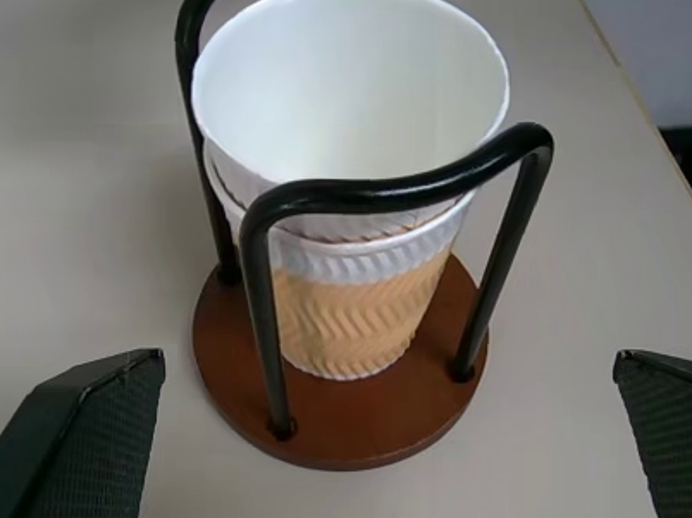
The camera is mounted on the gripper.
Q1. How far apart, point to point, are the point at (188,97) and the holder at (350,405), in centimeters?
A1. 10.3 centimeters

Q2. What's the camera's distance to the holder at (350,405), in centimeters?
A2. 21.0 centimeters

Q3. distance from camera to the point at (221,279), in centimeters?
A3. 23.3 centimeters

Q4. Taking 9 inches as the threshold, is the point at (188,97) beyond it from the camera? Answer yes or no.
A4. no

